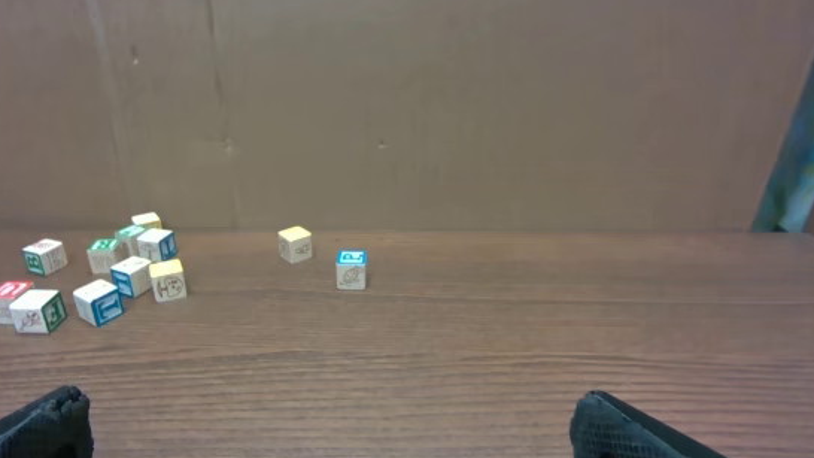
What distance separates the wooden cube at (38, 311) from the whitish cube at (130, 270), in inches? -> 3.4in
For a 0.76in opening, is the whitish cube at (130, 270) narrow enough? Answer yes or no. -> no
